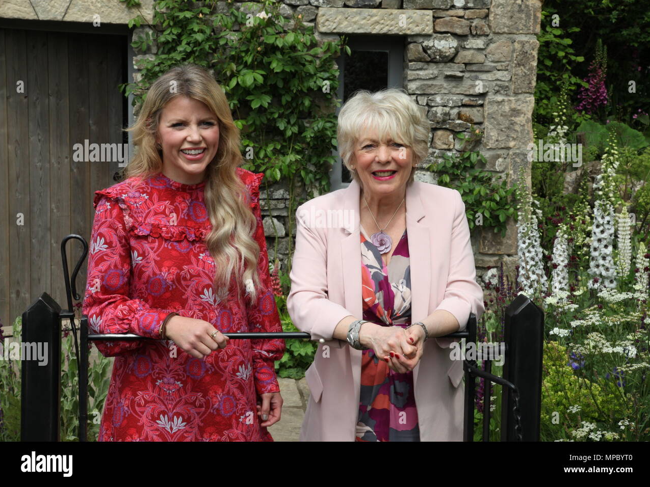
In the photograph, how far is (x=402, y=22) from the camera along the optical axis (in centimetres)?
557

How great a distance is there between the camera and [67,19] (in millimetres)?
5177

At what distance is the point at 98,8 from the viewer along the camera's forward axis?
521cm

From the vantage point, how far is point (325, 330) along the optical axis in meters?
1.85

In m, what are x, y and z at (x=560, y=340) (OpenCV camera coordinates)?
(1.18, 0.49, 3.56)

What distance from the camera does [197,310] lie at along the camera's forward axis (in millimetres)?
1969

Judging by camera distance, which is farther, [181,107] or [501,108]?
[501,108]

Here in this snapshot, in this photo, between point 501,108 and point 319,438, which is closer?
point 319,438

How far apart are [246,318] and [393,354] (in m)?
0.53

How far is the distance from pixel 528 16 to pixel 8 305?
479cm

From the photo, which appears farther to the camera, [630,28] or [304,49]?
[630,28]

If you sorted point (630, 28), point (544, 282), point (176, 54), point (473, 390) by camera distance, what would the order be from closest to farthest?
point (473, 390) → point (544, 282) → point (176, 54) → point (630, 28)

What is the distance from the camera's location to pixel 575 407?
2818mm

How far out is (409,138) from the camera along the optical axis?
6.66 ft

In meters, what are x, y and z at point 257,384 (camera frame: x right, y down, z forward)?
(-0.20, 0.43, 2.14)

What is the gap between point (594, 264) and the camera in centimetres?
427

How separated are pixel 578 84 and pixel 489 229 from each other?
441 cm

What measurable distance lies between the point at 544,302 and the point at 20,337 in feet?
9.26

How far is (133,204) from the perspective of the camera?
197 cm

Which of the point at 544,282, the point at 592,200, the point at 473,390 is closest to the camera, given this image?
the point at 473,390

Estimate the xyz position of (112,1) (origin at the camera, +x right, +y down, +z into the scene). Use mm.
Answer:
(-1564, -1787, 5234)

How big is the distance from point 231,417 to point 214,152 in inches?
29.9

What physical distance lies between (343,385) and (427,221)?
53cm
